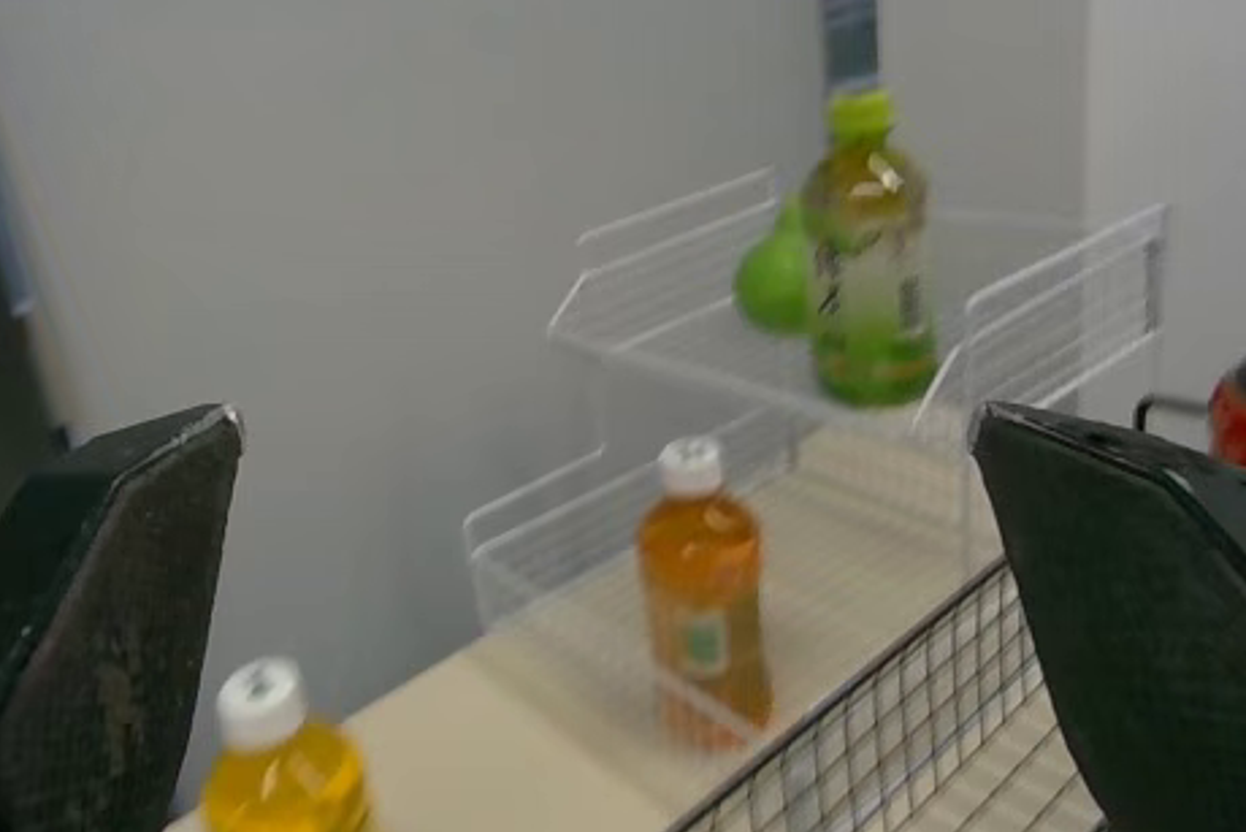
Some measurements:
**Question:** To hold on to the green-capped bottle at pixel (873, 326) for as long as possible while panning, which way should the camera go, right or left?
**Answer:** right

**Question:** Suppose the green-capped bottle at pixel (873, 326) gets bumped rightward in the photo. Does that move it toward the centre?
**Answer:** no

